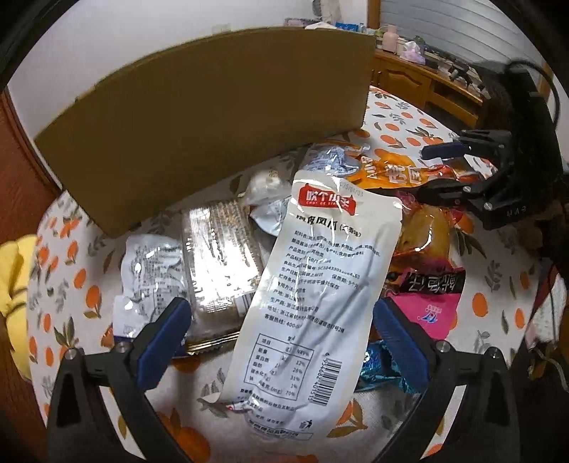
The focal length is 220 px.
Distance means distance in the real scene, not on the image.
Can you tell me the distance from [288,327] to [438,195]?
0.150 metres

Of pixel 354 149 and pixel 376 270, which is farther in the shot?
pixel 354 149

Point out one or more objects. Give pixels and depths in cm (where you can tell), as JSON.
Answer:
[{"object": "yellow cloth", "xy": [14, 278]}, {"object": "cardboard box", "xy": [213, 118], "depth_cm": 13.6}, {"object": "red label", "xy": [327, 200], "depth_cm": 13.3}, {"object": "clear cracker pack", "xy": [221, 264]}, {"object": "silver pouch", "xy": [149, 271], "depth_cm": 11.7}, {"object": "pink pack", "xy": [427, 306], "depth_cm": 10.9}]

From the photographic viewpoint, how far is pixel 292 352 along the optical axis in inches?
3.58

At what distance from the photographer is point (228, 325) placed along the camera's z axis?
10.1 cm

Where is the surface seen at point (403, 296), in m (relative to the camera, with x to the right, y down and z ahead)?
(0.073, 0.036, 0.115)

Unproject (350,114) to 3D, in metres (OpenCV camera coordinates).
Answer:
(0.073, -0.134, 0.206)

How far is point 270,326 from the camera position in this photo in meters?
0.098

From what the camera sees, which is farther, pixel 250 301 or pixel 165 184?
pixel 165 184

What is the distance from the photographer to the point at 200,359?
106 millimetres

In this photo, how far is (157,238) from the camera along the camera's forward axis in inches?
5.12

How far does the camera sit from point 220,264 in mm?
116

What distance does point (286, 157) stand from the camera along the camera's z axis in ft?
0.661

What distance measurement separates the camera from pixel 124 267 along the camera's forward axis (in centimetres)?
11.7

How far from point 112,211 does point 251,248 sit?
0.126 meters

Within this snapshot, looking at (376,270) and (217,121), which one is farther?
(217,121)

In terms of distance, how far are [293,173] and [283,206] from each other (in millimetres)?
59

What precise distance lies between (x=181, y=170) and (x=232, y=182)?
4.7 centimetres
